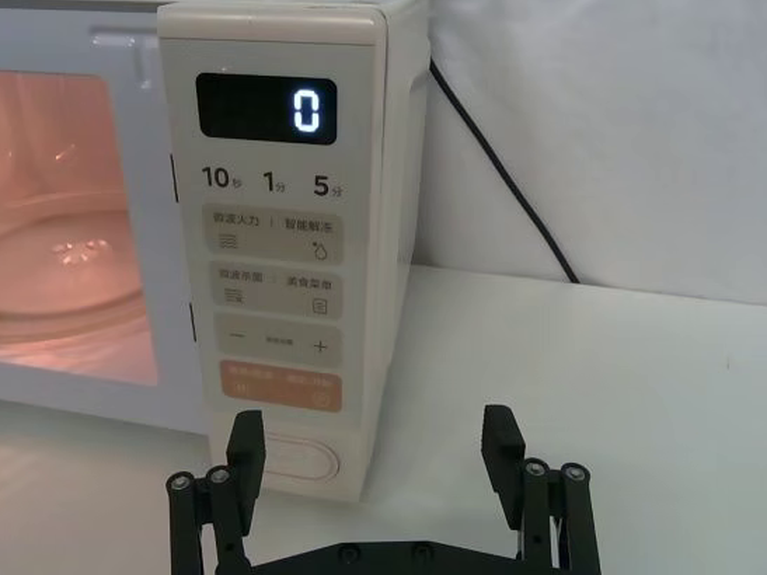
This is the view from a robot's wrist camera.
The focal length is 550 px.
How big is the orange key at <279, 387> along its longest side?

6 centimetres

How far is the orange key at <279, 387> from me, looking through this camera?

26 centimetres

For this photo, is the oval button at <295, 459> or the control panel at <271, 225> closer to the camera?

The control panel

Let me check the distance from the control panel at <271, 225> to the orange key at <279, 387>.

8 centimetres

